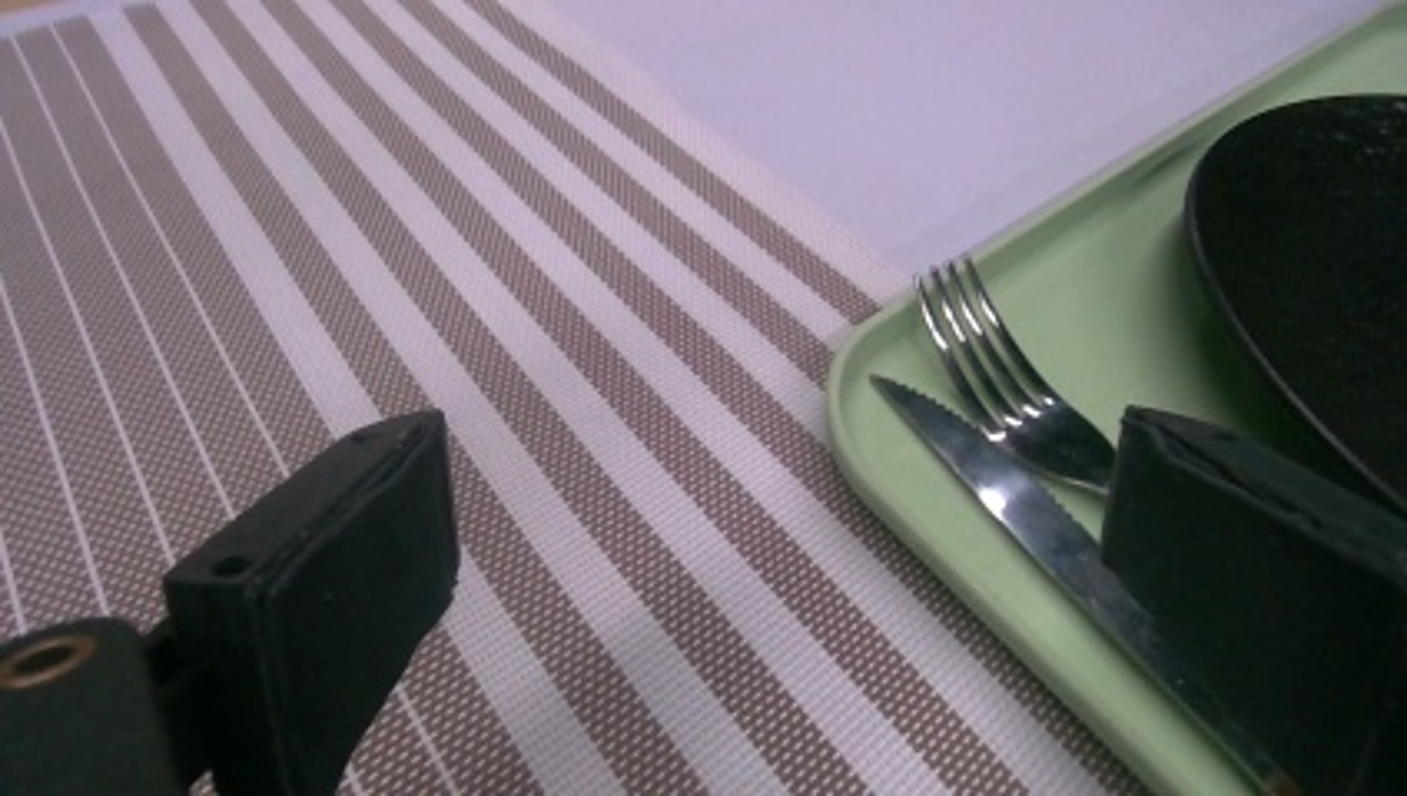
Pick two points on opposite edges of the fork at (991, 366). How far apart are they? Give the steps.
True span ≈ 6.4 cm
Edges: (925, 279), (1084, 487)
Span in the image = √((1084 - 925)² + (487 - 279)²) = 262 px
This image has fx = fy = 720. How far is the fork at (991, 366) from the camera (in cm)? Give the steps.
Distance from the camera = focal length × true span / span in the image = 720 × 6.4 / 262 = 17.6 cm
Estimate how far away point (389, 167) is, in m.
0.229
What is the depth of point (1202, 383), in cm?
18.6
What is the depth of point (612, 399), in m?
0.177
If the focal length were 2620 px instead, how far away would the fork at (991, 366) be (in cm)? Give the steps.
Distance from the camera = focal length × true span / span in the image = 2620 × 6.4 / 262 = 64.0 cm
